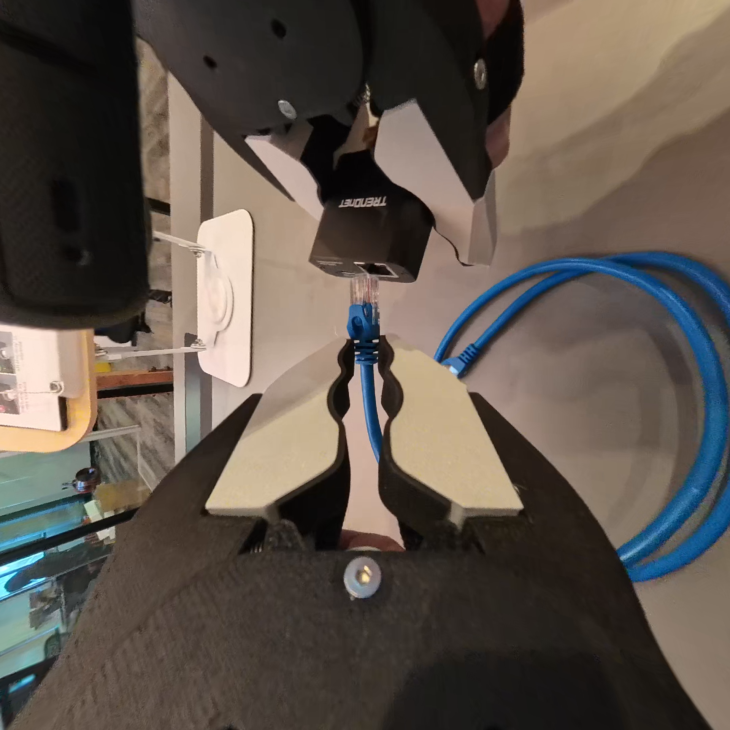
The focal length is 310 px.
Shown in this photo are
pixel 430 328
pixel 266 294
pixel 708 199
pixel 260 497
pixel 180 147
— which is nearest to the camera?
pixel 260 497

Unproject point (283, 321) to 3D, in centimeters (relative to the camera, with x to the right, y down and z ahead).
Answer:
(-9.1, -4.9, 34.3)

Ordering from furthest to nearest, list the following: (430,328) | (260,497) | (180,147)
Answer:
(180,147) > (430,328) > (260,497)

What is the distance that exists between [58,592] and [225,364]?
644.4 cm

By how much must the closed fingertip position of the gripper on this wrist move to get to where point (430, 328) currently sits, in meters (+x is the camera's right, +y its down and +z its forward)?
(0.047, -0.016, 0.078)

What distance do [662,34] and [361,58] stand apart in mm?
163

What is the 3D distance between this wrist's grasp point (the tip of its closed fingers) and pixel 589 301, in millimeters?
119

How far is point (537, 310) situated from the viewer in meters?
0.175

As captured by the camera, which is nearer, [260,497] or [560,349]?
[260,497]

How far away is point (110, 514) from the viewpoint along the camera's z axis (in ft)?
10.158

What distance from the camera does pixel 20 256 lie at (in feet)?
0.147

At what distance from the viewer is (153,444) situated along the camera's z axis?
3304 millimetres

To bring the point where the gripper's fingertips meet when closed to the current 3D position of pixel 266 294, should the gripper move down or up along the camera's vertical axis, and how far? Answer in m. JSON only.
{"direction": "up", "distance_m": 0.073}

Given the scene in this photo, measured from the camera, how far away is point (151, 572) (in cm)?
5.3

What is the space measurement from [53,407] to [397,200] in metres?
0.382

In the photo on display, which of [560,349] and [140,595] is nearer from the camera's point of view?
[140,595]

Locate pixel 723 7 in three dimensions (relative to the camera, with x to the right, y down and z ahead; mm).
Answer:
(144, -143, 123)

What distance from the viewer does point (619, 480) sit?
155 millimetres

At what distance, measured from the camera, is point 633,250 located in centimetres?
14.5

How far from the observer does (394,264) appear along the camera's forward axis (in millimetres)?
120

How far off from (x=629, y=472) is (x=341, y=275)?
0.173m

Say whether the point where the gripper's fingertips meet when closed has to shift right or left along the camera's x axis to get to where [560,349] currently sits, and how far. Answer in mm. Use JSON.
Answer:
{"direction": "right", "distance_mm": 107}

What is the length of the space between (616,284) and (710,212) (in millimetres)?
39

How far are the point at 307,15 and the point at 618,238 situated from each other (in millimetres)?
159

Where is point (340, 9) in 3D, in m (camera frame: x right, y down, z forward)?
(-0.005, -0.073, 0.063)

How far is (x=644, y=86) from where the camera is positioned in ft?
0.457
